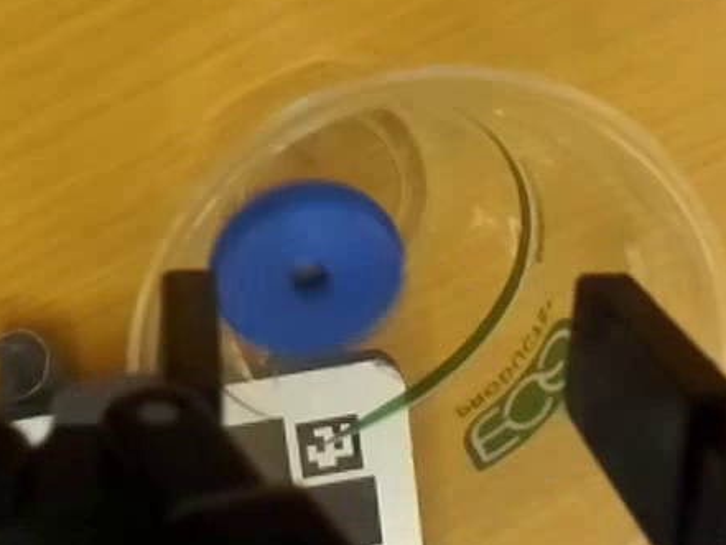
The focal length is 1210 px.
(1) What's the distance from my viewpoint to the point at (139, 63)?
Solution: approx. 267 mm
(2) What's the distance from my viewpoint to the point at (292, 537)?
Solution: approx. 98 mm
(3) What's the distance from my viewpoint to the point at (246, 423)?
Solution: approx. 295 mm
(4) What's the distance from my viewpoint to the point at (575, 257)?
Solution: approx. 302 mm
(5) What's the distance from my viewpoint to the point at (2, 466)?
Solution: approx. 111 mm
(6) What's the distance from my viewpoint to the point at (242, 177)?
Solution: approx. 280 mm
